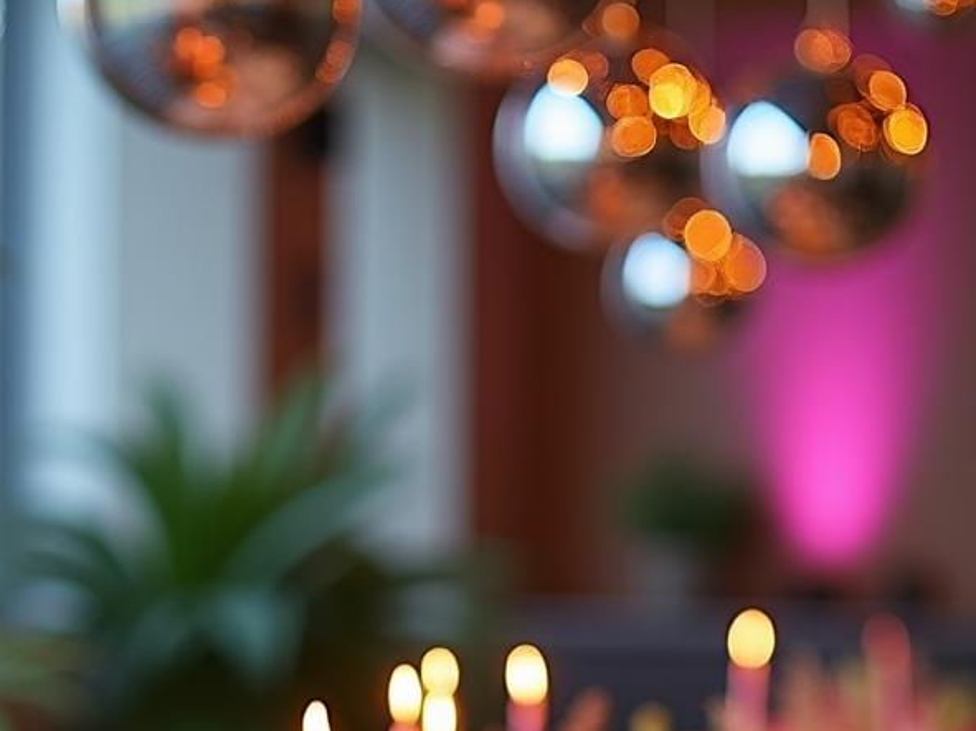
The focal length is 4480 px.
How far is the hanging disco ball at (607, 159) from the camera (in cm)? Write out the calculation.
Edge pixels: (491, 139), (718, 138)
Physical size ~ 22.2 cm
Size in pixels = sqrt((718 - 491)**2 + (139 - 138)**2) = 227 px
Distance = focal length * physical size / size in pixels = 4480 * 22.2 / 227 = 438.1 cm
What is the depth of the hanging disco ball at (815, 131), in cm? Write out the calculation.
Edge pixels: (895, 69), (741, 232)
Physical size ~ 20.5 cm
Size in pixels = sqrt((895 - 741)**2 + (232 - 69)**2) = 224 px
Distance = focal length * physical size / size in pixels = 4480 * 20.5 / 224 = 410.0 cm
